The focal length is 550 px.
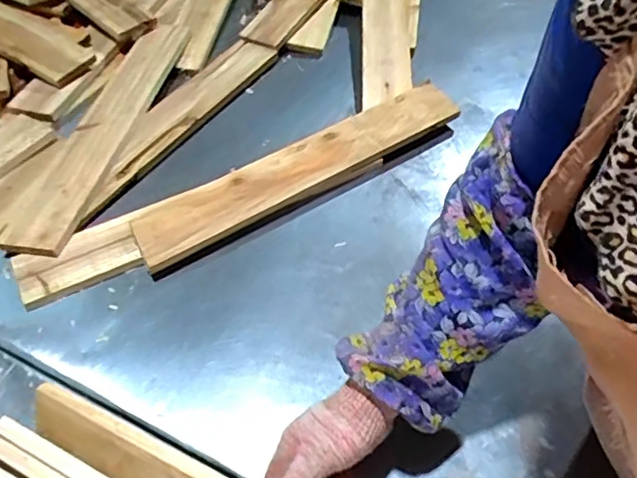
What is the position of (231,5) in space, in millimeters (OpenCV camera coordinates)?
(-154, -412, 975)

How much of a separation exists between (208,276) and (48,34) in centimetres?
56.4

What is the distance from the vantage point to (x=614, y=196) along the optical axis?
0.253m

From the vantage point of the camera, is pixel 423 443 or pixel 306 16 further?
pixel 306 16

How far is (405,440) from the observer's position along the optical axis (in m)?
0.527

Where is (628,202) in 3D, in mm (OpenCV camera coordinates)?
(142, -17, 253)

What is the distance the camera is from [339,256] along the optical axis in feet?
2.272

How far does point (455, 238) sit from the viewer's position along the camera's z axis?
44.4 cm

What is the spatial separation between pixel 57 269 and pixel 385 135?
0.469 metres

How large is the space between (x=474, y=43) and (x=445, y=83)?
13.9 cm

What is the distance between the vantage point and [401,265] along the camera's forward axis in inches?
26.55

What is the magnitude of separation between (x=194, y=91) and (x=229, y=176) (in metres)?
0.208

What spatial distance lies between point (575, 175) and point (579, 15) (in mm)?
73

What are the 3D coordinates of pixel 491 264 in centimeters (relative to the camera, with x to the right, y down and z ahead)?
(13.8, 2.0, 43.9)

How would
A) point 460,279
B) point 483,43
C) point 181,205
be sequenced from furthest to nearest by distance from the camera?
point 483,43 > point 181,205 > point 460,279

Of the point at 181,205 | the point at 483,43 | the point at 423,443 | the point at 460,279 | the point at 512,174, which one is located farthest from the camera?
the point at 483,43

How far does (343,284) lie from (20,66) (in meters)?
0.682

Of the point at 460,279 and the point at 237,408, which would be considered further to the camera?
the point at 237,408

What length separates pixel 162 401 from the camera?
569 mm

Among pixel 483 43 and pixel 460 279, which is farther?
pixel 483 43

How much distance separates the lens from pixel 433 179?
0.762 metres

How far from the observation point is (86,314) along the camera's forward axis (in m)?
0.647

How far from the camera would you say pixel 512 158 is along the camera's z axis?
0.399 meters
